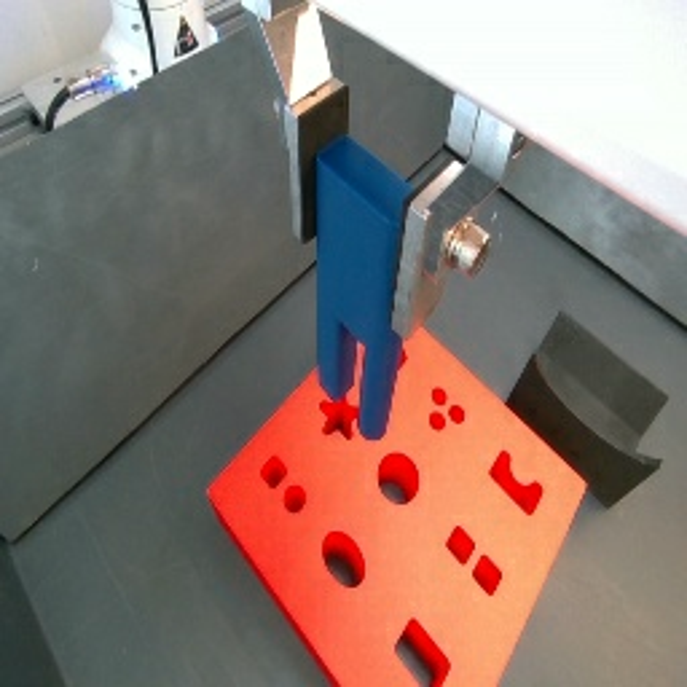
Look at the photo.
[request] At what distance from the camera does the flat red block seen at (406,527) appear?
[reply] 33.7 cm.
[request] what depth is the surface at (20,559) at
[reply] 36.0 cm.
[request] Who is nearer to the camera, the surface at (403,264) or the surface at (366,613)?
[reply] The surface at (403,264).
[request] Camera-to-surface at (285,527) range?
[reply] 33.3 cm.
